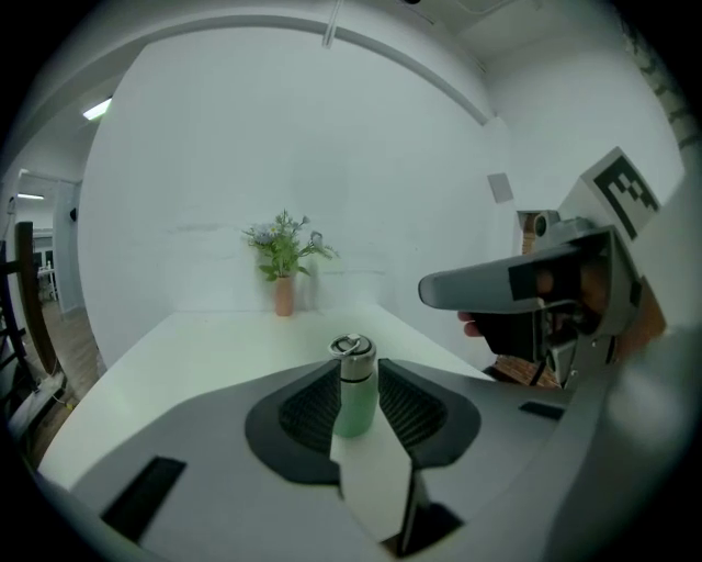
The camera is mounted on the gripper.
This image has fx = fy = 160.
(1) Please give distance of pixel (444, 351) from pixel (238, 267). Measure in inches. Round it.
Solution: approximately 26 inches
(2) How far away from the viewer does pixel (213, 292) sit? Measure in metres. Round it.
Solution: approximately 0.46 metres
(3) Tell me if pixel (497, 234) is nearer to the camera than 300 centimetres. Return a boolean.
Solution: true
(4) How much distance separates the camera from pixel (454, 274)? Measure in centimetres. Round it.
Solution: approximately 8 centimetres
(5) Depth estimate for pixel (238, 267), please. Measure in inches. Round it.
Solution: approximately 19 inches
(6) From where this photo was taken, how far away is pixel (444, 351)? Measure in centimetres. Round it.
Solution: approximately 38 centimetres
